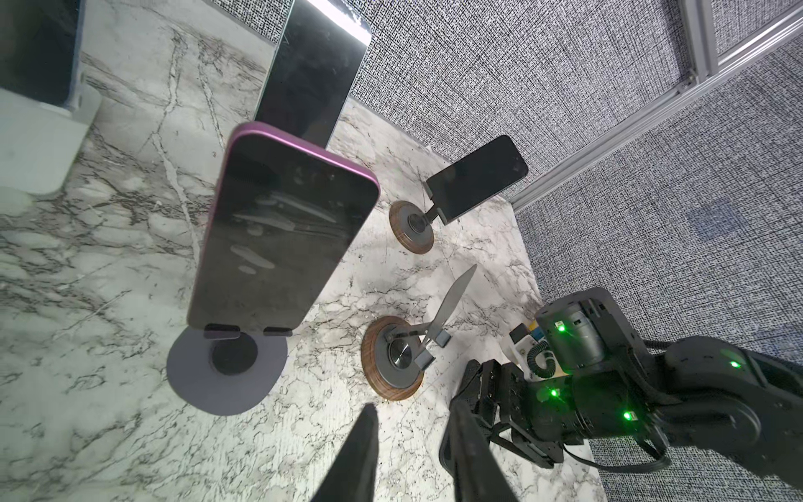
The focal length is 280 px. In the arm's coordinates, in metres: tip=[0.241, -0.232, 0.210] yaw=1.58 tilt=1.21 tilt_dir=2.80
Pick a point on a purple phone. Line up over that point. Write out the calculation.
Purple phone: pixel (297, 197)
Going straight down, the gripper lands at: (240, 442)
Error right in the image: about -0.047 m (as if seen from straight overhead; perspective puts the point's pixel right of the landing spot)
Error up in the image: about 0.086 m
Image right, in the arm's axes = (cos(yaw), sin(yaw)) = (cos(1.58), sin(1.58)) = (-0.009, 1.000)
Image up, in the arm's axes = (-sin(yaw), cos(yaw)) = (-1.000, -0.009)
Move = error right * image right + error up * image up = -0.047 * (-0.009, 1.000) + 0.086 * (-1.000, -0.009) = (-0.086, -0.048) m
Goal = tip + move = (0.241, -0.232) + (-0.086, -0.048) = (0.155, -0.280) m
Distance to move = sqrt((-0.086)^2 + (-0.048)^2) = 0.098 m
Lined up to begin with (within 0.02 m)? 0.098 >= 0.02, so no
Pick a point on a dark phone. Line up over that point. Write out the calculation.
Dark phone: pixel (492, 168)
Going straight down, the gripper lands at: (240, 442)
Error right in the image: about 0.200 m
Error up in the image: about 0.319 m
Image right, in the arm's axes = (cos(yaw), sin(yaw)) = (cos(1.58), sin(1.58)) = (-0.009, 1.000)
Image up, in the arm's axes = (-sin(yaw), cos(yaw)) = (-1.000, -0.009)
Move = error right * image right + error up * image up = 0.200 * (-0.009, 1.000) + 0.319 * (-1.000, -0.009) = (-0.321, 0.197) m
Goal = tip + move = (0.241, -0.232) + (-0.321, 0.197) = (-0.080, -0.035) m
Distance to move = sqrt((-0.321)^2 + 0.197^2) = 0.377 m
Lined up to begin with (within 0.02 m)? 0.377 >= 0.02, so no
